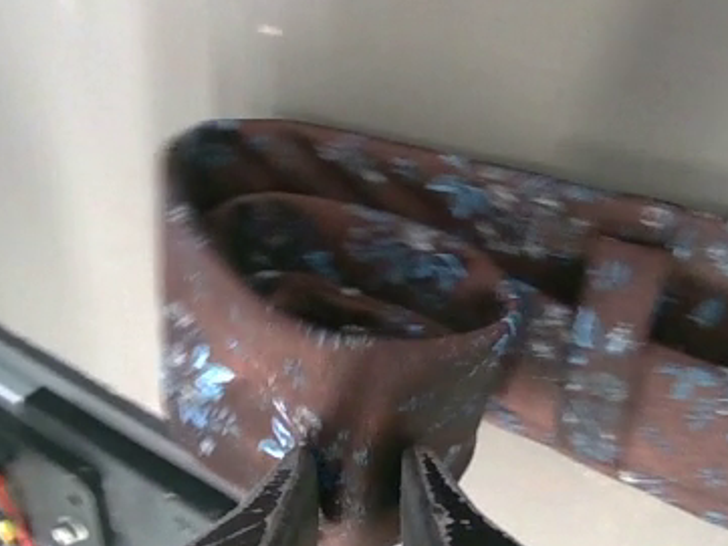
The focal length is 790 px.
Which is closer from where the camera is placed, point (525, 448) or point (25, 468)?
point (525, 448)

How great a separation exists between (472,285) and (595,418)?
1.38 inches

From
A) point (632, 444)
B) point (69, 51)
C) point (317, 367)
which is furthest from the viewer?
point (69, 51)

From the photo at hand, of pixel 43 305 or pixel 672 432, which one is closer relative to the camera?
pixel 672 432

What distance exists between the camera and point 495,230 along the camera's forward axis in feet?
0.511

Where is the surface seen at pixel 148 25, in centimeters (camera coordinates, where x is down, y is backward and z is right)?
(-5.8, -19.2, -5.0)

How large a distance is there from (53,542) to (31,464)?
0.055m

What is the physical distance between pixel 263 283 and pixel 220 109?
0.213 ft

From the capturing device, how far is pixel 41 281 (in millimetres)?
273

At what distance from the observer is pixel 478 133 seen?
15.7cm

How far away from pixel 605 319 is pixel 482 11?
0.194ft

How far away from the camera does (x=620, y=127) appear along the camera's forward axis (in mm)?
141

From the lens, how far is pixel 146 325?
251 millimetres

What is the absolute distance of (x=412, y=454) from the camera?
5.22 inches

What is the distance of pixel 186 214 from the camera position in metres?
0.150

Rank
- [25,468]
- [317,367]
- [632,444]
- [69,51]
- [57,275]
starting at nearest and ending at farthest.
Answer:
[317,367] < [632,444] < [69,51] < [57,275] < [25,468]

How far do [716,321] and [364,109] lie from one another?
8.1cm

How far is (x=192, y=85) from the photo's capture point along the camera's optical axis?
7.60 inches

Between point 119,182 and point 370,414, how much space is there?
0.418 ft

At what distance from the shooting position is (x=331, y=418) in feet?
0.430

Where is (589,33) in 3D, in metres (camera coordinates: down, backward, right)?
(-0.040, -0.137, 0.038)

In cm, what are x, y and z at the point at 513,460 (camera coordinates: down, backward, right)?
(4.6, -19.0, 3.7)

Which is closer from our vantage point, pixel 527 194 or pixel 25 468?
pixel 527 194
